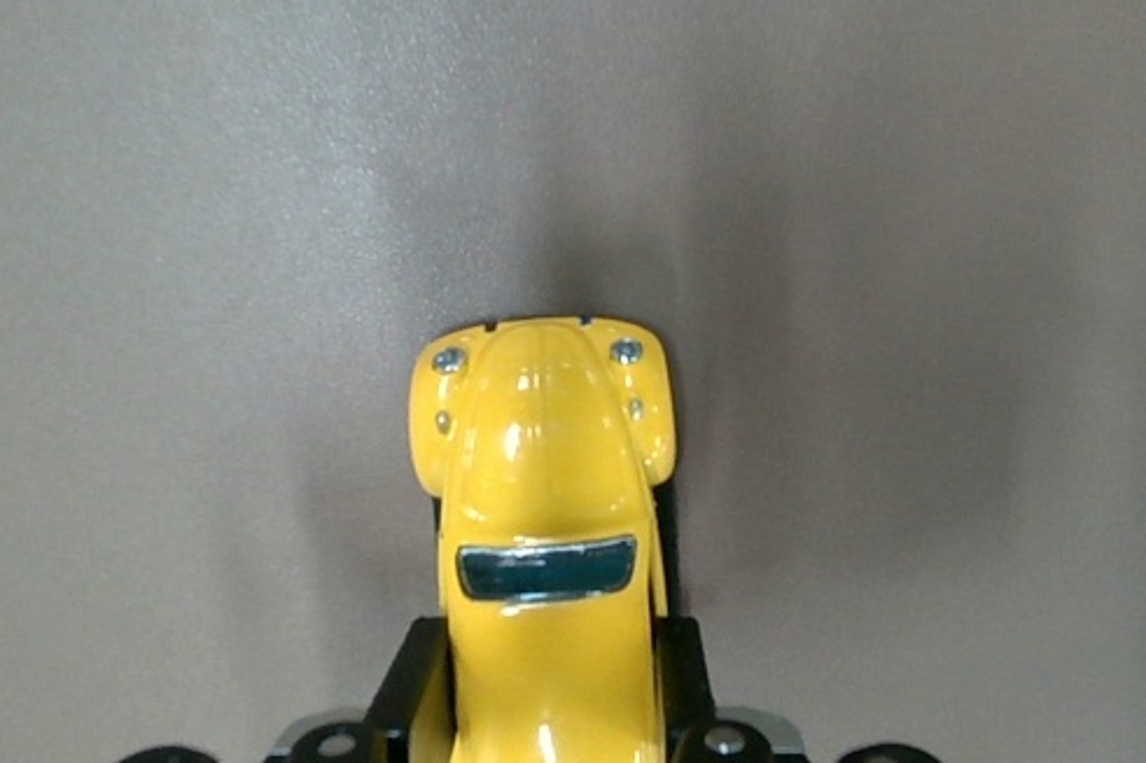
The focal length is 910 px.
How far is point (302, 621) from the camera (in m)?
0.182
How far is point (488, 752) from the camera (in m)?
0.152
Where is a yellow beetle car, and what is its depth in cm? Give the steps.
Position in the image: (542, 418)
Edge pixels: (439, 598), (664, 578)
Apparent size = √((664 - 439)² + (598 - 578)²) = 226 px
True size ≈ 3.9 cm
Distance from the camera = focal length × true size / apparent size = 910 × 3.9 / 226 = 15.7 cm
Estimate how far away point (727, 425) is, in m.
0.179
